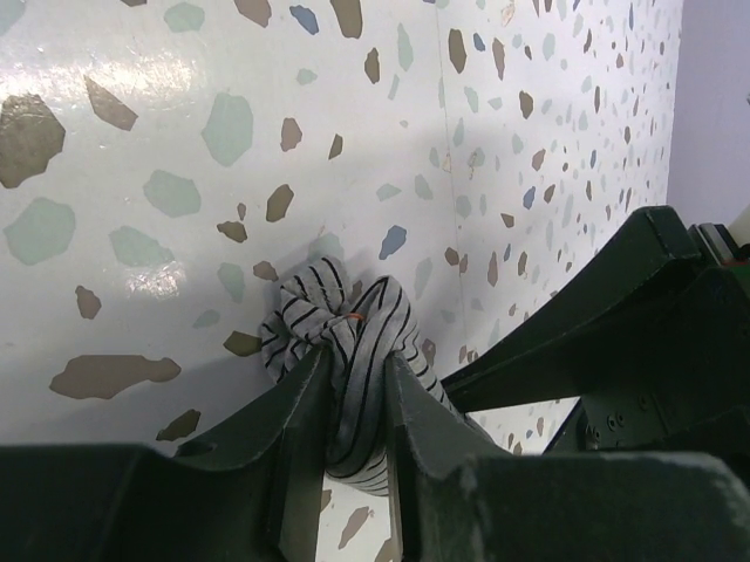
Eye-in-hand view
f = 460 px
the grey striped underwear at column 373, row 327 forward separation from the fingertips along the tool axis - 6 millimeters
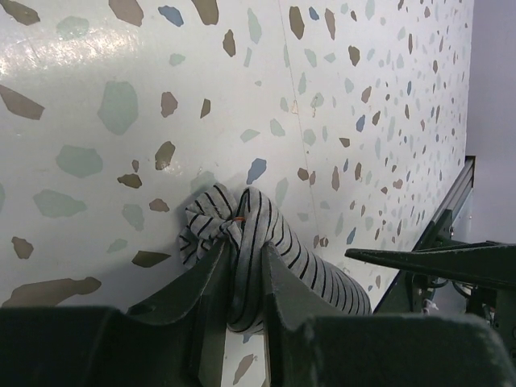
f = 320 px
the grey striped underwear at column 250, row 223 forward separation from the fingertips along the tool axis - 9 millimeters
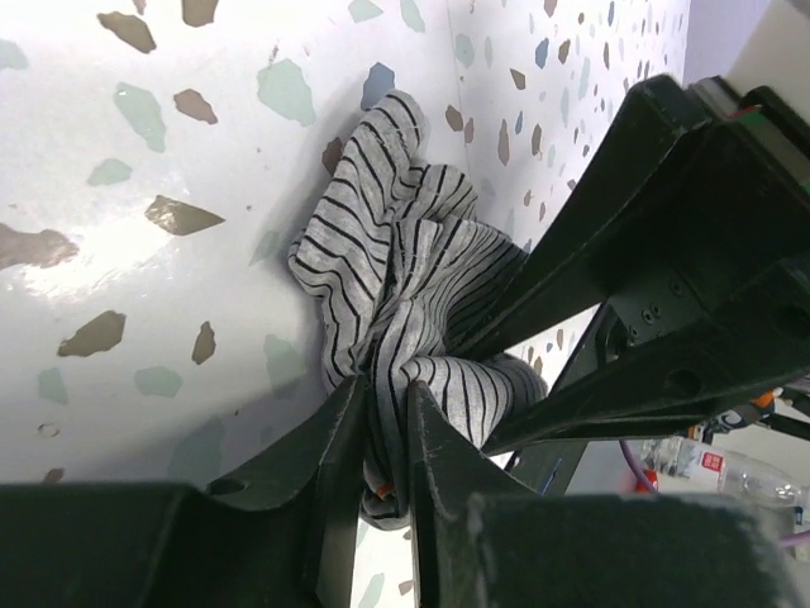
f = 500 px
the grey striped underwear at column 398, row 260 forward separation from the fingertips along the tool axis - 29 millimeters
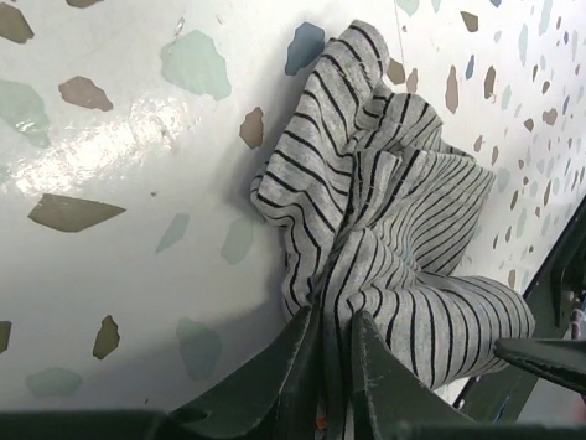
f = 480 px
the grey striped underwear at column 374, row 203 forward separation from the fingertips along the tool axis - 24 millimeters
